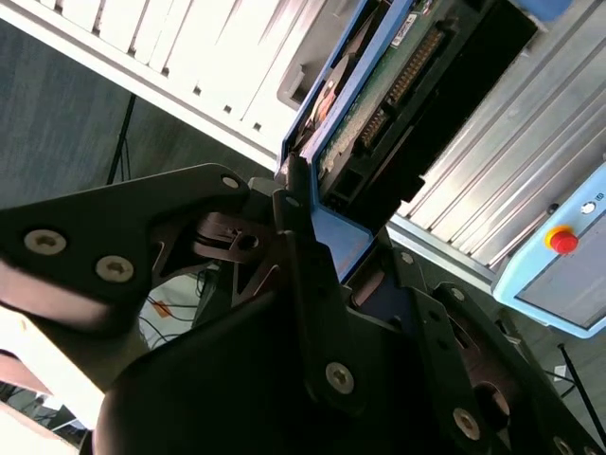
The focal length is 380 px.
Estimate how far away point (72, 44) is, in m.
0.408
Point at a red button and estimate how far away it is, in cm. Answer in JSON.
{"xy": [559, 242], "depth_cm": 47.2}
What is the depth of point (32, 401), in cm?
186.2
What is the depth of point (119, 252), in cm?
7.2
